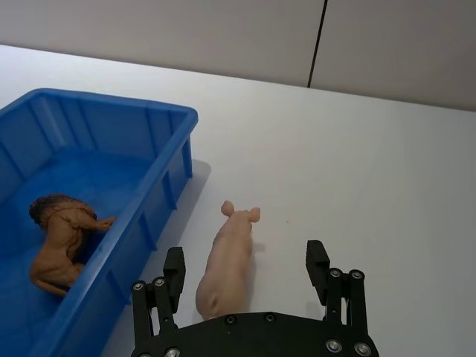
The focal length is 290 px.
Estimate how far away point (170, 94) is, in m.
0.45
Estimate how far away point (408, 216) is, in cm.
28.0
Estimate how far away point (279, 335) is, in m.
0.10
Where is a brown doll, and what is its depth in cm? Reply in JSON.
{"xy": [220, 291], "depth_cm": 17.1}
